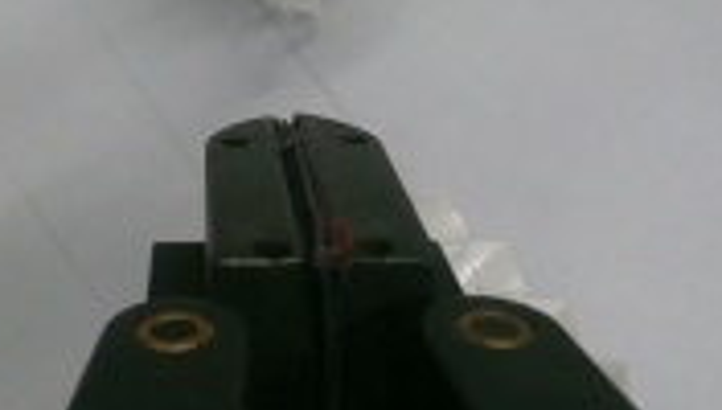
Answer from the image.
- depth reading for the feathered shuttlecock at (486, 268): 18 centimetres.
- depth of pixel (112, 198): 17 centimetres.
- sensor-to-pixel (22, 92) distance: 17 centimetres.
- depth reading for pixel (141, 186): 17 centimetres.
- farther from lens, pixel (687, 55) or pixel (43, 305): Pixel (687, 55).
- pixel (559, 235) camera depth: 18 centimetres.
